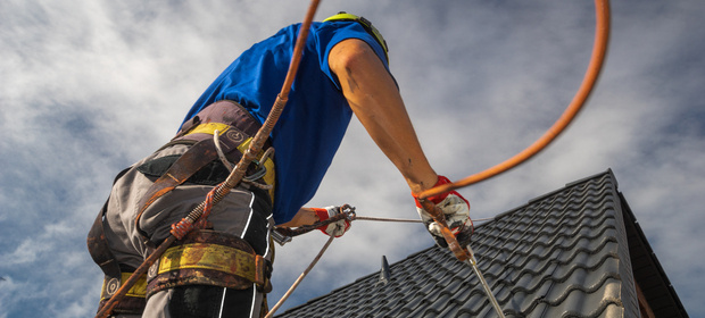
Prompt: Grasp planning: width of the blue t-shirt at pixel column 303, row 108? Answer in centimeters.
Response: 47 cm

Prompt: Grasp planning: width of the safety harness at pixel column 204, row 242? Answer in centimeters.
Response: 36 cm

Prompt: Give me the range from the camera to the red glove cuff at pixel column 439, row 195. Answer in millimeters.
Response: 1487 mm

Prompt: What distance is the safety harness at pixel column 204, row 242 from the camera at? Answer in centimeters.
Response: 119 cm

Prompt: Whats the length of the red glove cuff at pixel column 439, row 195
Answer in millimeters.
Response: 97 mm

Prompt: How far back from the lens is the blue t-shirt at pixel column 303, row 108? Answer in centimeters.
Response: 148 cm

